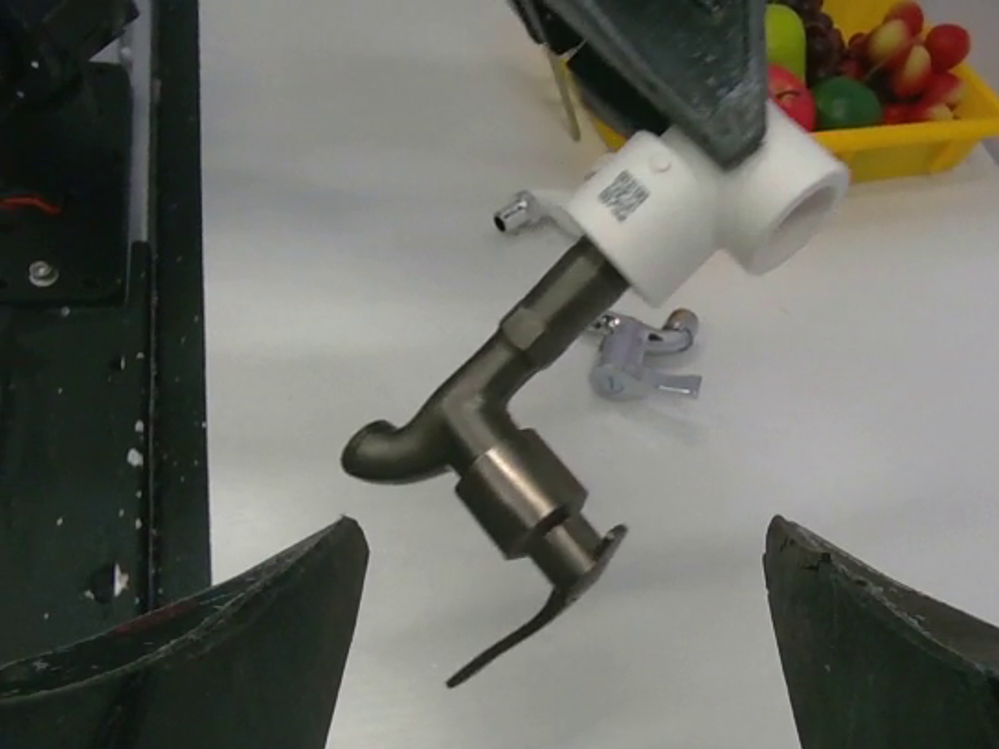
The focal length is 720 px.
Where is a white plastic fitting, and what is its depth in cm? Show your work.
Position in the image: (660, 206)
Edges: (624, 275), (792, 122)
Size in the image = √((792 - 624)² + (275 - 122)²) = 227 px
Real size ≈ 5.4 cm
Depth = focal length × real size / size in the image = 720 × 5.4 / 227 = 17.1 cm
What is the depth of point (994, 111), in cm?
62.2
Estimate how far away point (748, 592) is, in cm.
40.2
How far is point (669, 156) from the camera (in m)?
0.173
